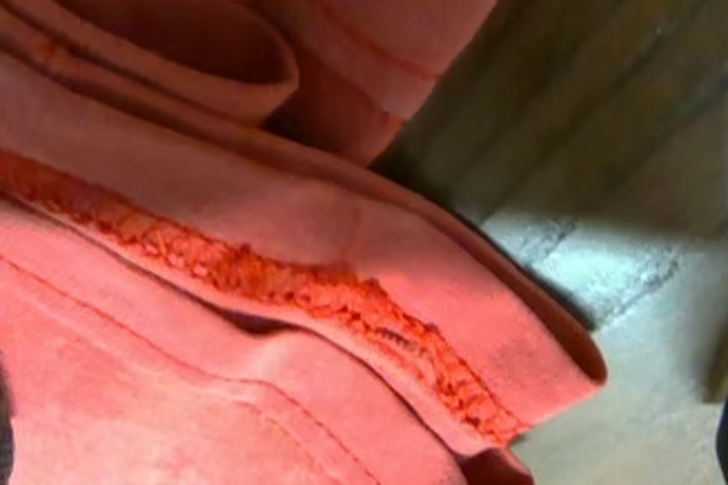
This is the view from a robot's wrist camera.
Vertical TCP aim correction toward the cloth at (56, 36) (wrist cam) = up
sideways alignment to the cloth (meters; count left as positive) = 0.025
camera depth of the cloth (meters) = 0.059
